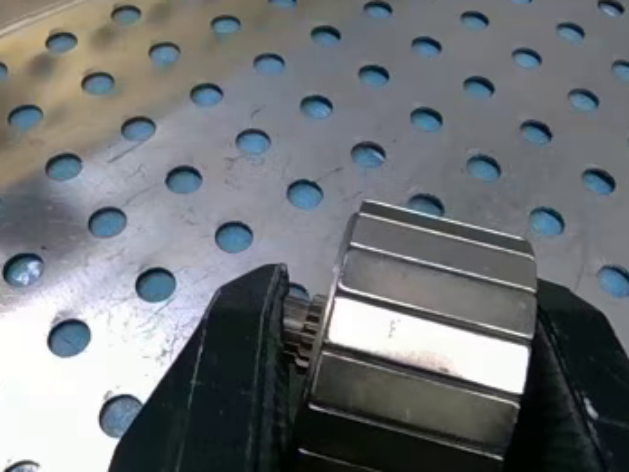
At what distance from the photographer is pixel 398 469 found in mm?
79

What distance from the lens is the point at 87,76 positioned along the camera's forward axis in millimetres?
138

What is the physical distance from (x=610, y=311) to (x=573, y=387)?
5.0 centimetres

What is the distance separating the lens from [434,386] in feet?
0.249

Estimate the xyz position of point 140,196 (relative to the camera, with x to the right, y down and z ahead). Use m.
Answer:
(-0.030, -0.007, 0.123)

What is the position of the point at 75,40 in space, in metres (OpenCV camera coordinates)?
(-0.049, -0.040, 0.144)

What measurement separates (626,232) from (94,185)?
94 millimetres

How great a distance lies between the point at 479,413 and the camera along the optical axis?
7.5 centimetres

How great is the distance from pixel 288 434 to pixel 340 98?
73 mm

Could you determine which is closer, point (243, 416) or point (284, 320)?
point (243, 416)

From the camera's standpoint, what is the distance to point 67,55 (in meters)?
0.141

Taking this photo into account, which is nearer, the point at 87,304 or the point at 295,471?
the point at 295,471

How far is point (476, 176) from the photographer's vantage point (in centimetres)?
13.1

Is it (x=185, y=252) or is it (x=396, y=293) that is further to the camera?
(x=185, y=252)

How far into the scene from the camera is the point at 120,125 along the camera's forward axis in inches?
5.18

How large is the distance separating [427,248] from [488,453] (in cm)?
2.4

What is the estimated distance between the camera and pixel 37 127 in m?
0.130
